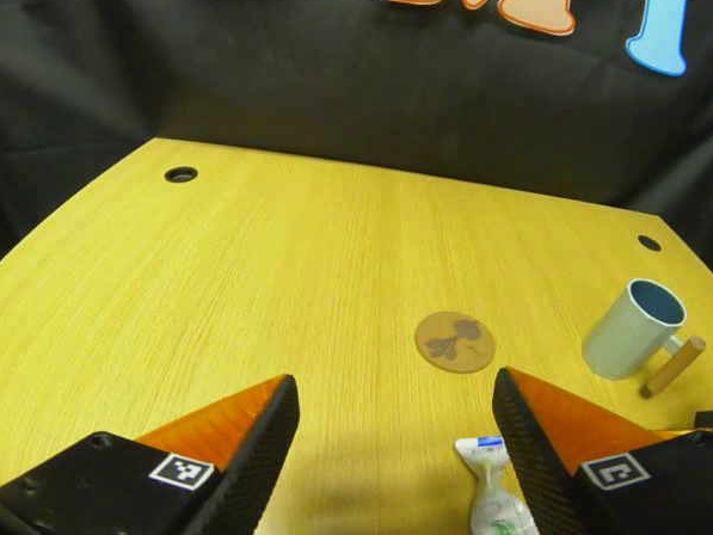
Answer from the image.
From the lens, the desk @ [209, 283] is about 37.6 centimetres away.
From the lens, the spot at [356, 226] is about 50.0 centimetres away.
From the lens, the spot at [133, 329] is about 31.0 centimetres away.
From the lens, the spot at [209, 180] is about 54.1 centimetres away.
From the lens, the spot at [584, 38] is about 45.5 centimetres away.
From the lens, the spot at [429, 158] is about 64.3 centimetres away.
